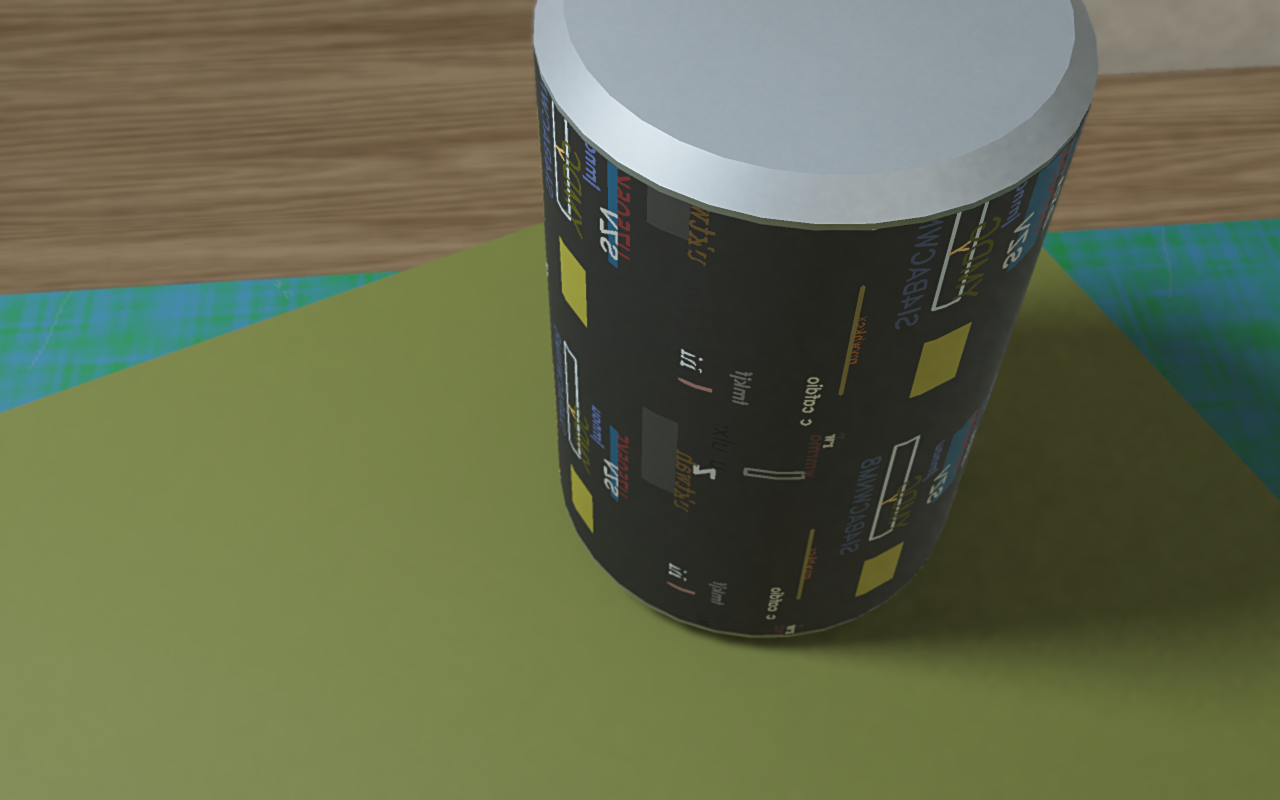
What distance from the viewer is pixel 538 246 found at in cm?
30.3

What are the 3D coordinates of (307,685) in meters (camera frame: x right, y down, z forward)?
(-0.057, 0.049, 0.240)

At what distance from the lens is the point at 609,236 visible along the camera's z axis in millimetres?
178

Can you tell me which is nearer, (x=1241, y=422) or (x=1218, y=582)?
(x=1218, y=582)

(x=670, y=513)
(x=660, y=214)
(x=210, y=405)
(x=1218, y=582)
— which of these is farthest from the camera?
(x=210, y=405)

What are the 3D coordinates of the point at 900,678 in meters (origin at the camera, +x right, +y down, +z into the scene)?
(0.045, 0.049, 0.242)

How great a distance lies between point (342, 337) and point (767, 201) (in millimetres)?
148

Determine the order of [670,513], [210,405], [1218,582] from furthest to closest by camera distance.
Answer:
[210,405], [1218,582], [670,513]

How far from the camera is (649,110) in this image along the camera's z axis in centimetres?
16.6

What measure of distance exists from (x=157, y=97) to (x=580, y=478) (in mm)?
1343

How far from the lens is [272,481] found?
10.44 inches

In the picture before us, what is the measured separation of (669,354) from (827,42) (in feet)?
0.149

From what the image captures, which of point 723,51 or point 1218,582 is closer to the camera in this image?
point 723,51

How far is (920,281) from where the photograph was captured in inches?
6.74

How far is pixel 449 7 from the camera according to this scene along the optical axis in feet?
5.046

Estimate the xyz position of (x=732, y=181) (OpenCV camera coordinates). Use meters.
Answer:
(0.011, -0.025, 0.161)

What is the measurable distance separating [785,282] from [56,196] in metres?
1.334

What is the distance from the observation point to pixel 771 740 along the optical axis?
0.769ft

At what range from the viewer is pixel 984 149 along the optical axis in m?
0.163

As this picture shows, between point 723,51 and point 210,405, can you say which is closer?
point 723,51

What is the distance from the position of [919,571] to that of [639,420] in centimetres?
7.8

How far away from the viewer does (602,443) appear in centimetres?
21.8

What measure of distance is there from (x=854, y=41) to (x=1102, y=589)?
0.412 feet
